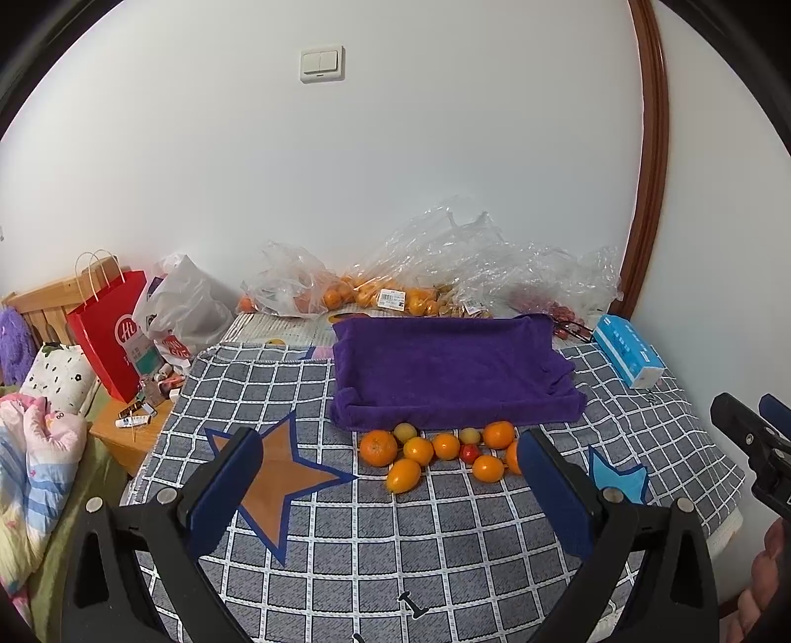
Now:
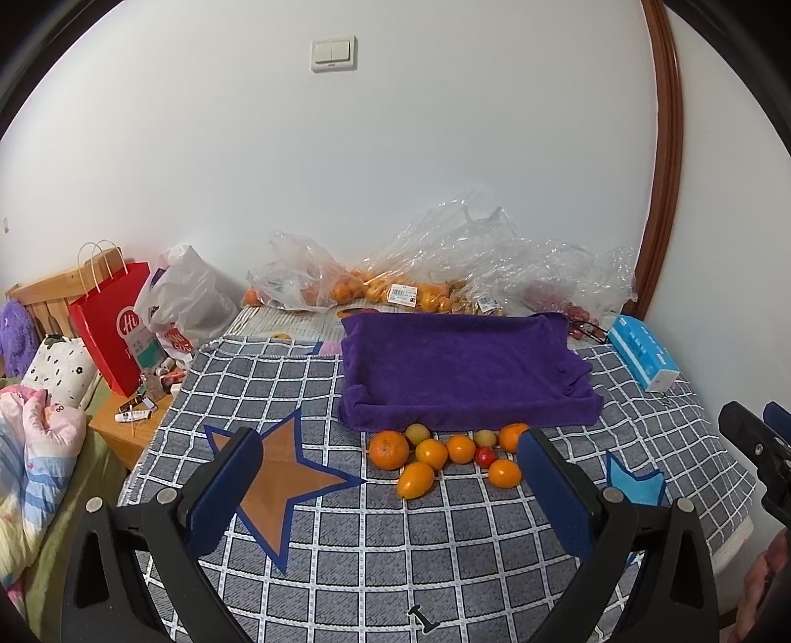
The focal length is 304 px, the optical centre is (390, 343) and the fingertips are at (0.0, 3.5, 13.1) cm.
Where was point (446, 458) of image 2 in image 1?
[432, 455]
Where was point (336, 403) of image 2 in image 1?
[328, 405]
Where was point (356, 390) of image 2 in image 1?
[347, 392]
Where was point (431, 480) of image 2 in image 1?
[418, 476]
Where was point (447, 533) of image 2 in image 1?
[434, 525]
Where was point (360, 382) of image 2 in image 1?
[350, 384]
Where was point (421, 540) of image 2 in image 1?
[410, 531]
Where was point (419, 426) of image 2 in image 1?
[407, 425]
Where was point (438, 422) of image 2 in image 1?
[425, 421]
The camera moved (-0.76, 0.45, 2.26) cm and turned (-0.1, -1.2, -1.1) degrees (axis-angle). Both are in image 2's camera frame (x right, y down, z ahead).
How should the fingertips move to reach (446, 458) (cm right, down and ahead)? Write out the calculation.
Same point in image 1: (432, 455)
Lens distortion: too large to triangulate
Depth: about 30.3 cm
Right of the camera: about 5.9 cm
Down from the camera: about 12.1 cm
From the fingertips = (right, down, depth) - fingertips = (5.9, 12.1, 30.3) - (0.0, 3.5, 13.1) = (5.9, 8.6, 17.2) cm
Between the fingers? no
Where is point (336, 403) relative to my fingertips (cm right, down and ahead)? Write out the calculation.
Same point in image 1: (328, 405)
Lens distortion: small
Corrected for the turn = (328, 405) rotated by (0.1, 1.2, 1.1) degrees = (333, 403)
Disparity in x = 333 - 336 = -3 px, too small to triangulate
Depth: about 36.5 cm
Right of the camera: about -6.7 cm
Down from the camera: about 7.3 cm
From the fingertips = (right, down, depth) - fingertips = (-6.7, 7.3, 36.5) - (0.0, 3.5, 13.1) = (-6.7, 3.8, 23.4) cm
Between the fingers? no
